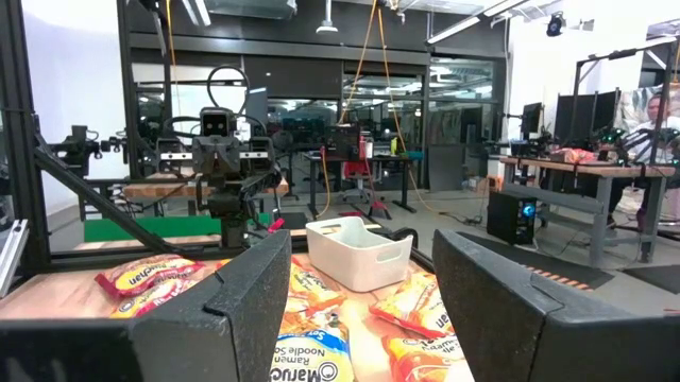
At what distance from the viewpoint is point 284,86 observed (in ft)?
16.755

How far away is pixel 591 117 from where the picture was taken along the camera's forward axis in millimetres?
3543

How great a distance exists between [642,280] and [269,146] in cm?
326.0

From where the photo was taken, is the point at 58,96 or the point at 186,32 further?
the point at 186,32

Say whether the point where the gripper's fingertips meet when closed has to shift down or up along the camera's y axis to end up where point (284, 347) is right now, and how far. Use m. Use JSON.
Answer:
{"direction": "down", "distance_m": 0.160}

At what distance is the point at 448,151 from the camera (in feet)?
18.635

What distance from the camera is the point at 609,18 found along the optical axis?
455.5cm

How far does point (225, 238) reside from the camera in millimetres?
735

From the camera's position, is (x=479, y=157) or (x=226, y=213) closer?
(x=226, y=213)

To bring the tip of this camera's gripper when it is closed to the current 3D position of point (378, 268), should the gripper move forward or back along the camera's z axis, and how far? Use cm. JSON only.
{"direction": "forward", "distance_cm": 45.9}

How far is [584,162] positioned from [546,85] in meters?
2.678

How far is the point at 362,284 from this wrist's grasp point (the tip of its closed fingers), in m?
0.474

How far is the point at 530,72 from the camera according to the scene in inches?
206.74

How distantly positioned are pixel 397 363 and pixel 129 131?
2.252m

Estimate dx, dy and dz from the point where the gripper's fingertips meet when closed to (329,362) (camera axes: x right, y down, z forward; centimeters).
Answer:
(-1.9, 16.8, 26.1)

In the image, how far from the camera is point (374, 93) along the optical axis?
5334mm

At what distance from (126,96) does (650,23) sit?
18.896 feet

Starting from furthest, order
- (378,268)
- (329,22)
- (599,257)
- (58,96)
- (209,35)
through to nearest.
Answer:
1. (209,35)
2. (329,22)
3. (599,257)
4. (58,96)
5. (378,268)

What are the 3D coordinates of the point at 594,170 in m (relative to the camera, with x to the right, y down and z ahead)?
(2.103, -0.155, 2.802)

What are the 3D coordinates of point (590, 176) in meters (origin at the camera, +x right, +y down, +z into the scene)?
(2.269, -0.113, 3.075)

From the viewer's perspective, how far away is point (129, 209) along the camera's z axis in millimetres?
1794

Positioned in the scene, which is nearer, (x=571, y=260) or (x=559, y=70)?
(x=571, y=260)

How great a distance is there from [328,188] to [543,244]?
2.798 m

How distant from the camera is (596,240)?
114.05 inches

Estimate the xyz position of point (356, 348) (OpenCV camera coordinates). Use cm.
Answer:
(2.4, 20.2, 43.7)

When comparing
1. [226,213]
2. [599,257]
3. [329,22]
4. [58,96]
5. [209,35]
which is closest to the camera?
[226,213]

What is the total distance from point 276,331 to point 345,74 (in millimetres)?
5450
